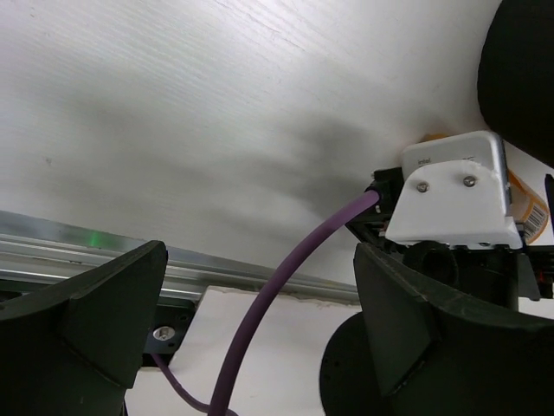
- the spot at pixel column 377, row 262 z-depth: 11.7 cm
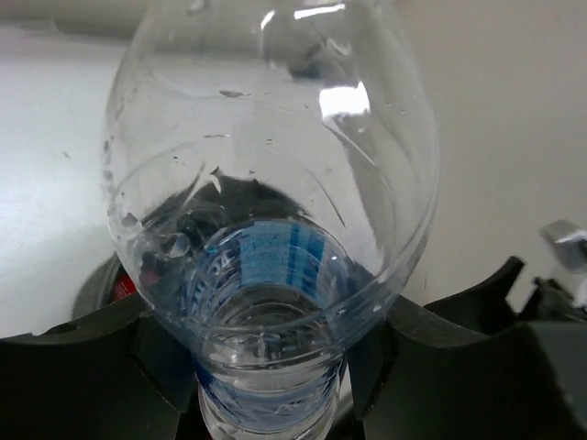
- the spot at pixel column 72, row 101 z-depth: 49.0 cm
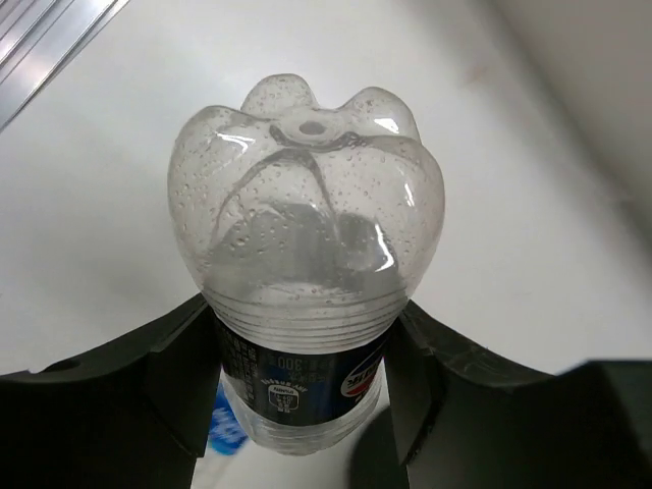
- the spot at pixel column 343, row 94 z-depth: 37.4 cm
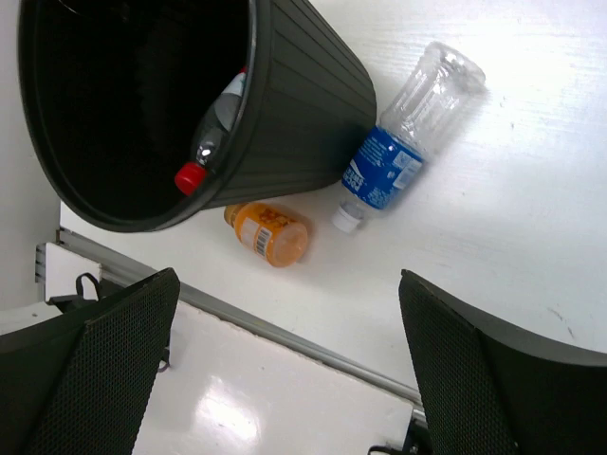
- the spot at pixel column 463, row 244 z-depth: 39.8 cm
